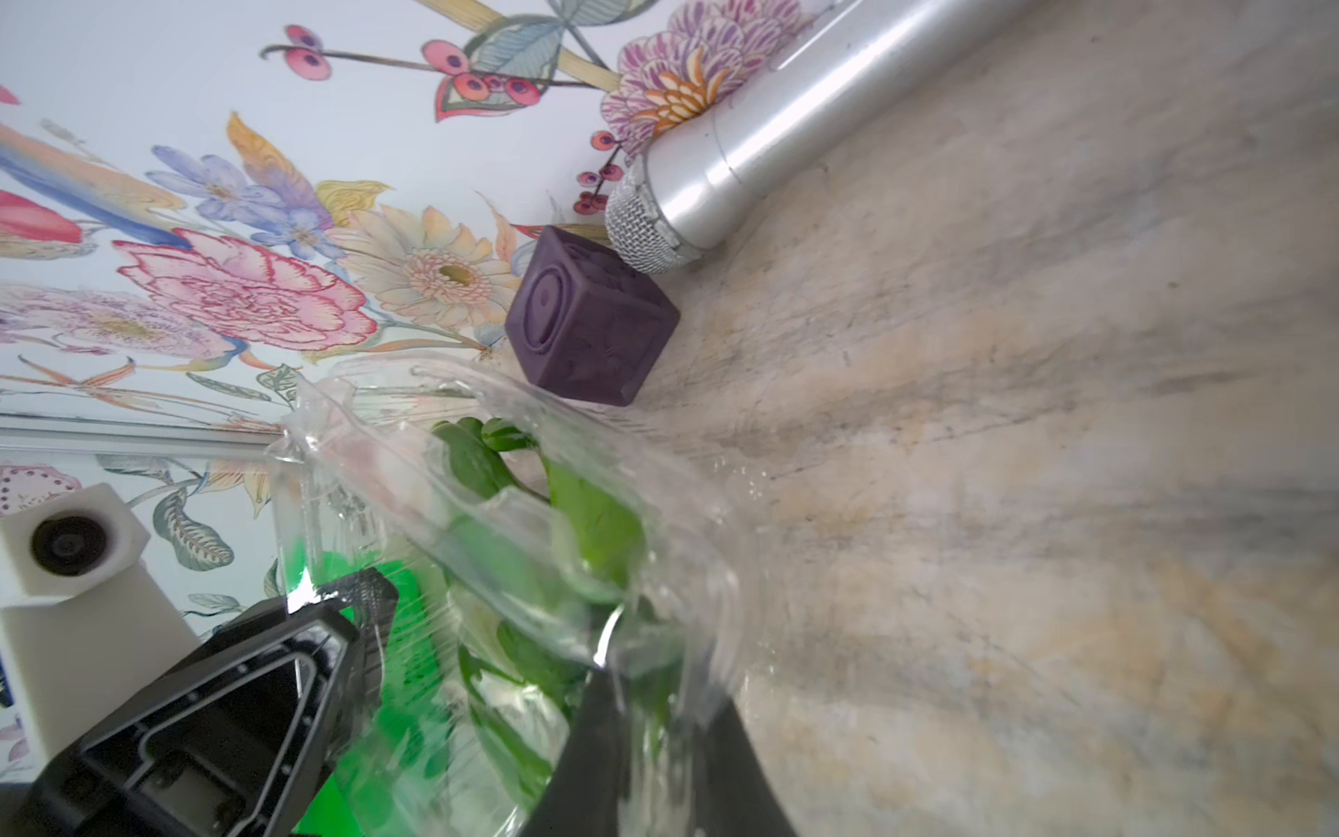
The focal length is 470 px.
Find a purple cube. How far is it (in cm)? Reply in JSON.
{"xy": [593, 321], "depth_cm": 19.7}
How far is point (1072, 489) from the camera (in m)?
0.109
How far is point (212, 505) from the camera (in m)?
0.608
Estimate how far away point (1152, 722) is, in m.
0.095
